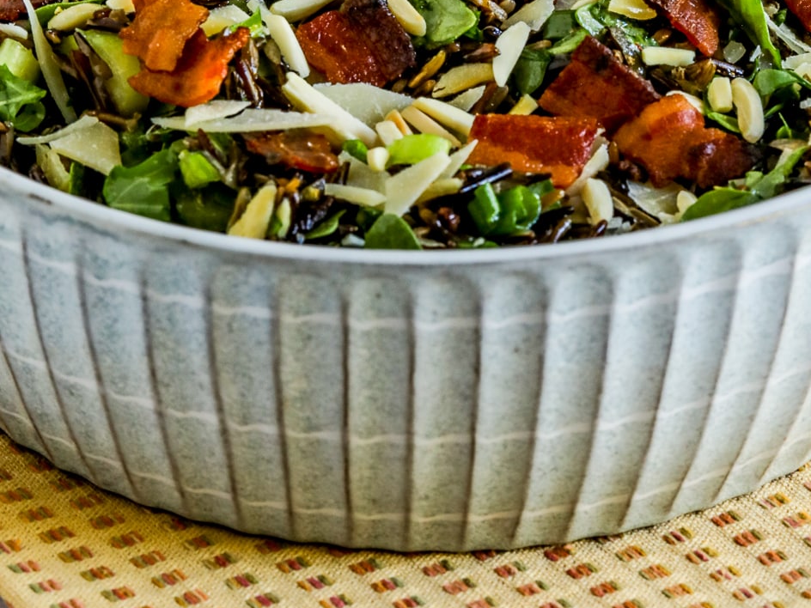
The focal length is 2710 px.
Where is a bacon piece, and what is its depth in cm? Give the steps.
Pixel: (682, 146)
Endpoints: (622, 125), (750, 167)
Size in pixels = sqrt((750 - 622)^2 + (167 - 125)^2) = 135 px
Real size ≈ 2.7 cm
Distance = focal length * real size / size in pixels = 2710 * 2.7 / 135 = 54.2 cm
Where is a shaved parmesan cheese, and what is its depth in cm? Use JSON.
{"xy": [46, 59], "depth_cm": 55.8}
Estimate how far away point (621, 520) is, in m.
0.534
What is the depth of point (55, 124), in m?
0.554
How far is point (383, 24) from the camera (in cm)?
55.8
